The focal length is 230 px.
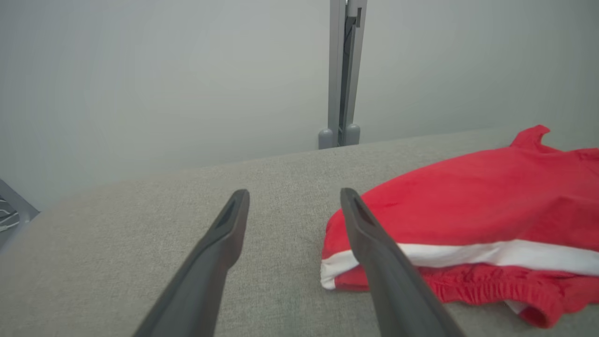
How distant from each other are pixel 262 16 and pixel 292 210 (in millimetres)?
381

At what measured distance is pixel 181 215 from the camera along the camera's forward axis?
0.255 metres

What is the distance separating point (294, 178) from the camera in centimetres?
29.7

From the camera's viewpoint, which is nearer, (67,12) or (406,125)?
(67,12)

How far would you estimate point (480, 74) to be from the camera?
56.1 centimetres

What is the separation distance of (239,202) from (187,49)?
0.470 metres

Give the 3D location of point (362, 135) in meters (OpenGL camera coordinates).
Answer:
(0.178, 0.075, -0.644)

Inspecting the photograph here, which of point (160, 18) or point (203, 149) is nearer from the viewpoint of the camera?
point (160, 18)

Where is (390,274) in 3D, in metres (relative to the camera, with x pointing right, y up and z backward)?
(0.026, -0.031, -0.064)

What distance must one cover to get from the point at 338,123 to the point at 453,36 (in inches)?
12.45

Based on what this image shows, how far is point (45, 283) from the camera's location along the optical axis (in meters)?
0.198

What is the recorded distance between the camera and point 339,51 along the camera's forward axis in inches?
19.58

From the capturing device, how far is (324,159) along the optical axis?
330 mm

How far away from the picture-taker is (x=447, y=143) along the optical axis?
1.168ft

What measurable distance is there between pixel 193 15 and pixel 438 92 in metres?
0.578

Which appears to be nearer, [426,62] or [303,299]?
[303,299]

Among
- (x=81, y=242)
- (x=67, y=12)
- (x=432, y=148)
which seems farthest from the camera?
(x=67, y=12)

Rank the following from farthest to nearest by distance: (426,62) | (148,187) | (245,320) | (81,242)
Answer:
(426,62) > (148,187) > (81,242) > (245,320)

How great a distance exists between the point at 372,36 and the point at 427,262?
1.562ft

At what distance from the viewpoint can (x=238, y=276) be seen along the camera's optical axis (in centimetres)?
19.2

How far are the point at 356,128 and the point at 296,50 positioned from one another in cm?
25.7

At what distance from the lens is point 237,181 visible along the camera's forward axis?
0.985 ft

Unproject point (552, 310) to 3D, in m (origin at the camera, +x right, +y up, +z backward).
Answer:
(0.156, -0.091, -0.131)
